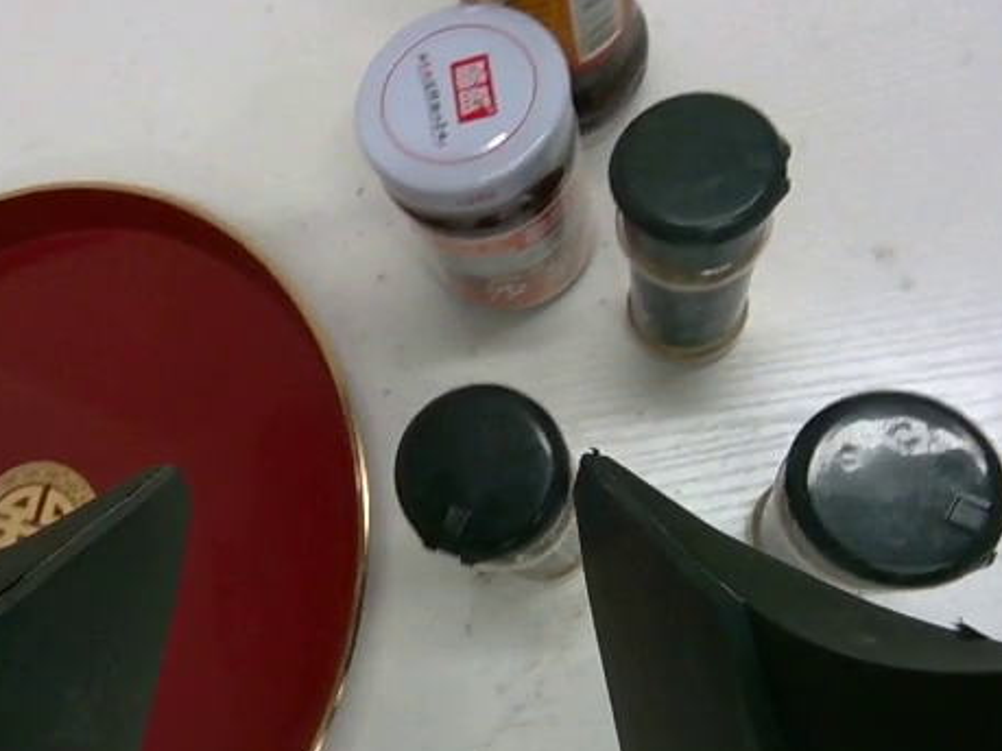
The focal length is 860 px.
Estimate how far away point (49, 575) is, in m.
0.095
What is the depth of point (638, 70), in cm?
31.0
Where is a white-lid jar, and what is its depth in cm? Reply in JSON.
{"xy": [463, 110], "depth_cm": 23.7}
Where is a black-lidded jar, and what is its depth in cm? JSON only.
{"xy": [483, 470], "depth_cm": 19.5}
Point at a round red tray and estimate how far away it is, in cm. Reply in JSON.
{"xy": [66, 339], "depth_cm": 36.5}
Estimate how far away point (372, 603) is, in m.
0.300
